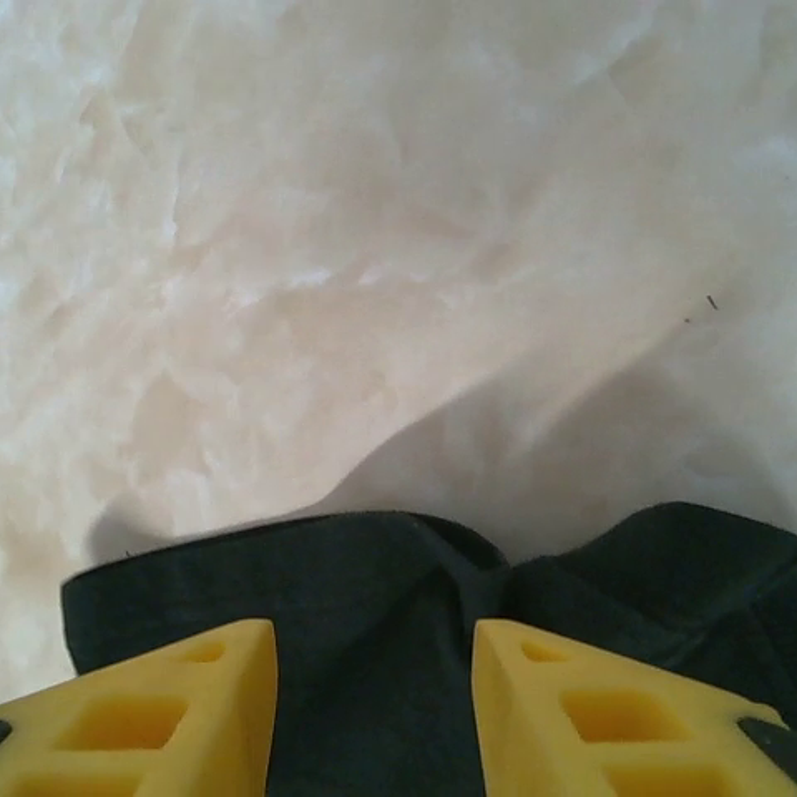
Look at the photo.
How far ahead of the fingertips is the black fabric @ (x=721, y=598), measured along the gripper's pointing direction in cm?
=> 3.4 cm
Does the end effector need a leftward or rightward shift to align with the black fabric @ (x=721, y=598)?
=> right
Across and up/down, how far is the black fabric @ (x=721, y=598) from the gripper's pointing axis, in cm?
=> 7.1 cm right, 2.2 cm down
